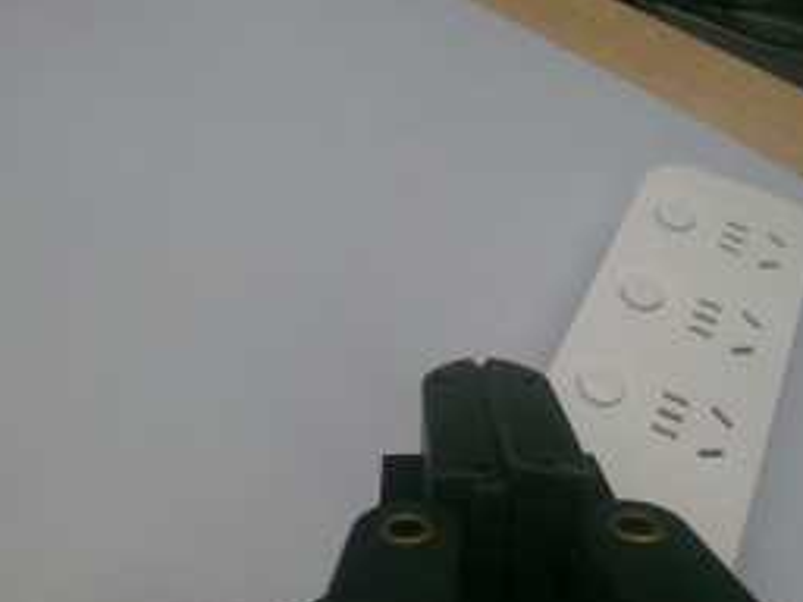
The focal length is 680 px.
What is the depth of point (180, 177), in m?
0.295
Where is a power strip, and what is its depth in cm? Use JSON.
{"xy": [669, 368], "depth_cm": 21.1}
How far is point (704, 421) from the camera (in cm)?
20.1
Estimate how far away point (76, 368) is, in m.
0.240
